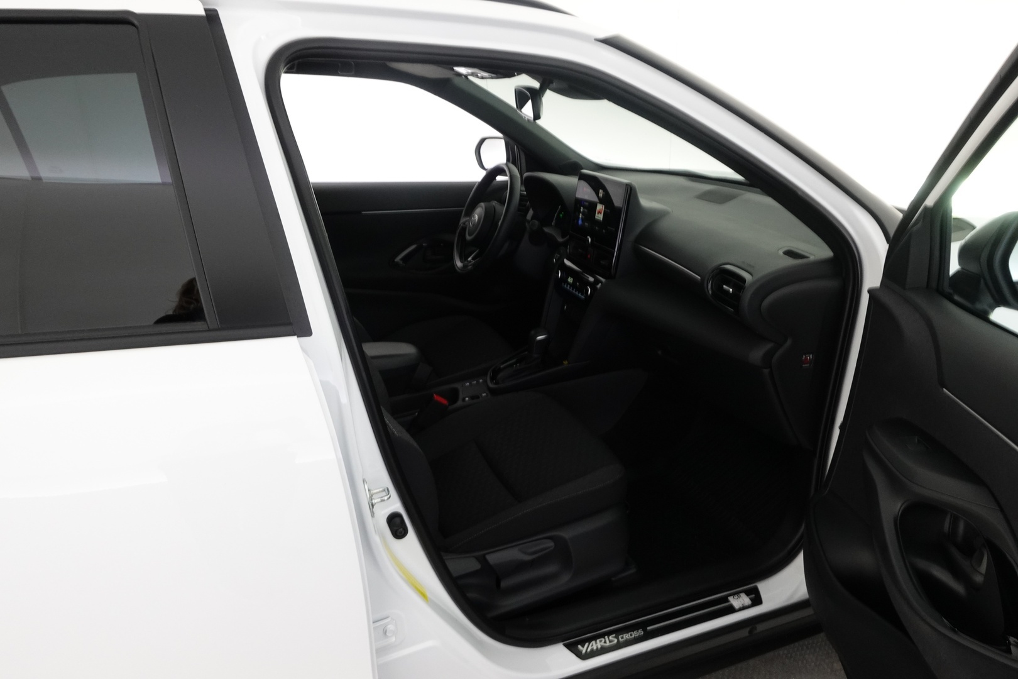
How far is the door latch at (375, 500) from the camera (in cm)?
93.7
